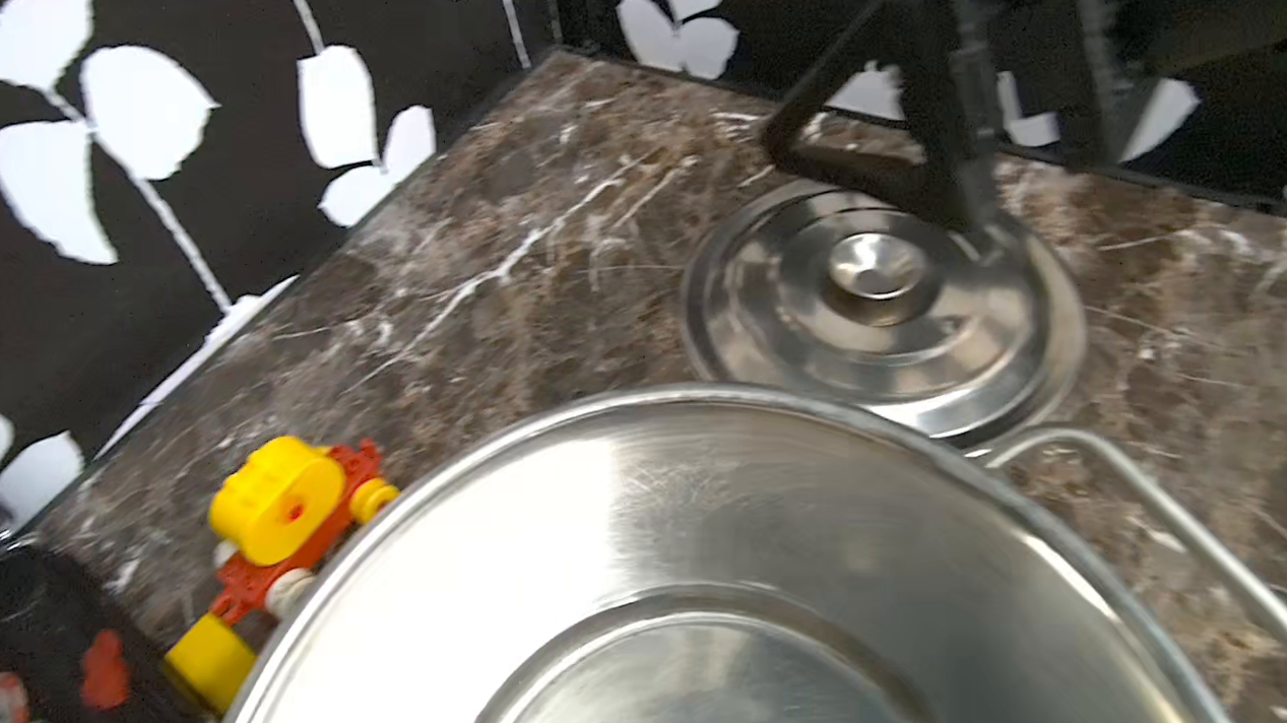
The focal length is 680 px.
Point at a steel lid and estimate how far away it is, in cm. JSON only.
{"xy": [873, 311], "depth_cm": 44.2}
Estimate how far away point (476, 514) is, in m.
0.24
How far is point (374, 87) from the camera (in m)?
0.59
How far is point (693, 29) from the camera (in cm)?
71.3
